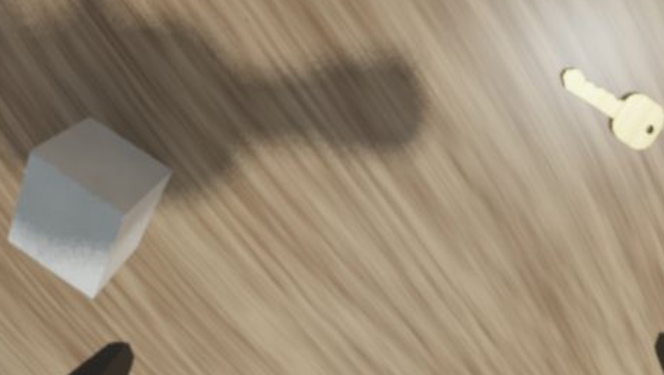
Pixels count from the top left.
Query: Tell me which of the surface at (199,215) and the block at (86,203) is more distant from the lens.
A: the block at (86,203) B: the surface at (199,215)
Result: B: the surface at (199,215)
Query: Determine whether the surface at (181,134) is located at a distance greater than 10 inches from the camera.
A: No B: Yes
Result: A: No
Query: Looking at this photo, what's the depth of the key at (622,113)?
A: 6.6 inches B: 3.6 inches
Result: A: 6.6 inches
Query: i need the depth for the surface at (365,276)
A: 8.2 inches B: 12.8 inches
Result: A: 8.2 inches
Query: Could you tell me how far apart the block at (86,203) and the surface at (460,247) really are?
A: 41.6 inches B: 5.3 inches C: 10.6 inches D: 21.0 inches
Result: B: 5.3 inches
Query: How much distance separates the camera from the surface at (89,194)?
A: 3.1 inches B: 6.4 inches
Result: B: 6.4 inches
Query: the camera and the surface at (460,247) less than 20 inches apart?
A: Yes B: No
Result: A: Yes
